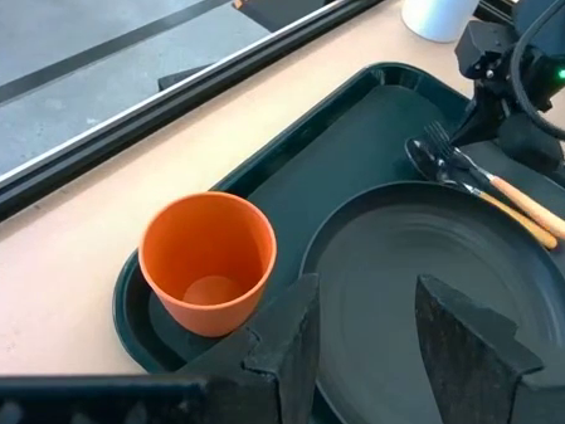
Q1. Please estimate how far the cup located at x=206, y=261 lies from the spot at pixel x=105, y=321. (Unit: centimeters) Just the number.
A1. 8.8

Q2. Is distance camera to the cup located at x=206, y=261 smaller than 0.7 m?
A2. yes

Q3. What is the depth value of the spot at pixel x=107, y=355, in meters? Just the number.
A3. 0.317

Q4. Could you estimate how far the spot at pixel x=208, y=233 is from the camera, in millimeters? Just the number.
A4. 329

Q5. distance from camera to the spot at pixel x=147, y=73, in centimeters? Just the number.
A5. 169.5

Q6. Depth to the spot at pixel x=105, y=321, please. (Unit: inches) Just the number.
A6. 13.0

